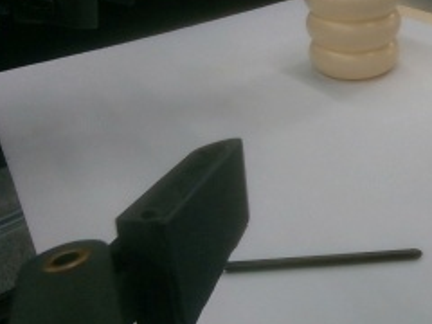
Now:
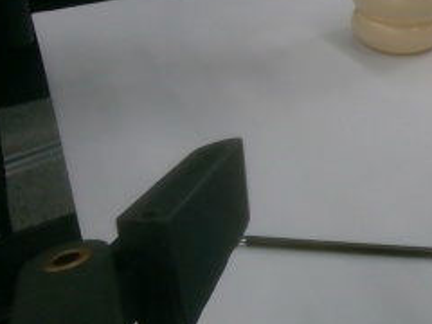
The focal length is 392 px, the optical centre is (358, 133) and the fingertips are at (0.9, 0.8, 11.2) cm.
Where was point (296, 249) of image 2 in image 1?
[279, 268]
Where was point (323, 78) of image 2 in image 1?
[287, 108]
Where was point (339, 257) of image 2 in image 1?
[322, 270]
